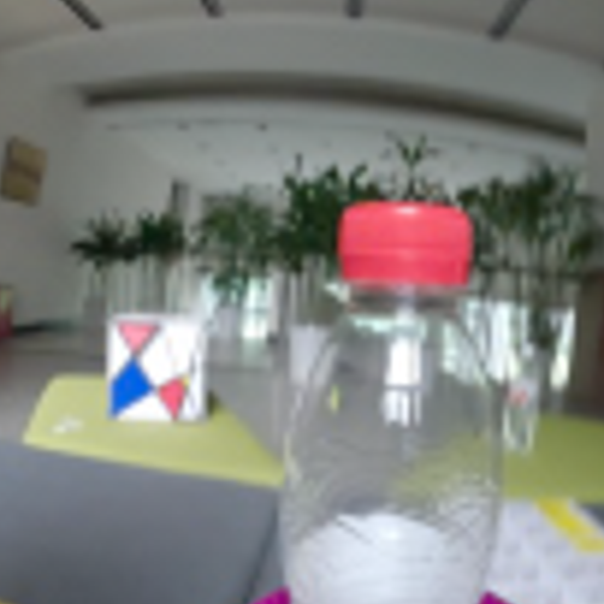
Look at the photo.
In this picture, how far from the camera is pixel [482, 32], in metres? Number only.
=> 3.790
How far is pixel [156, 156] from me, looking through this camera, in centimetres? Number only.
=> 863.6
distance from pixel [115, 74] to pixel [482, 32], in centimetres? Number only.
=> 385.3
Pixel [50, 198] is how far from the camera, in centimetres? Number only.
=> 585.2
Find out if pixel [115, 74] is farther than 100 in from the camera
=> Yes
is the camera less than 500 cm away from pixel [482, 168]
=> No
